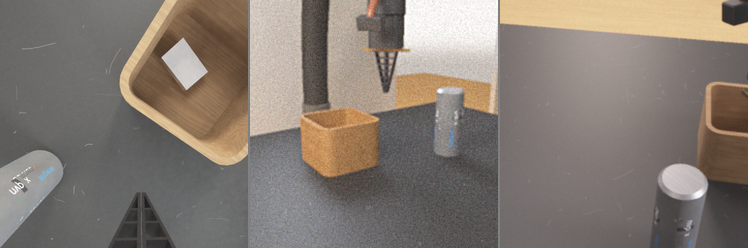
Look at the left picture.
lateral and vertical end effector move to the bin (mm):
right: 111, then up: 90
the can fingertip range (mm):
112
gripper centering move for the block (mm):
right: 47, then up: 104
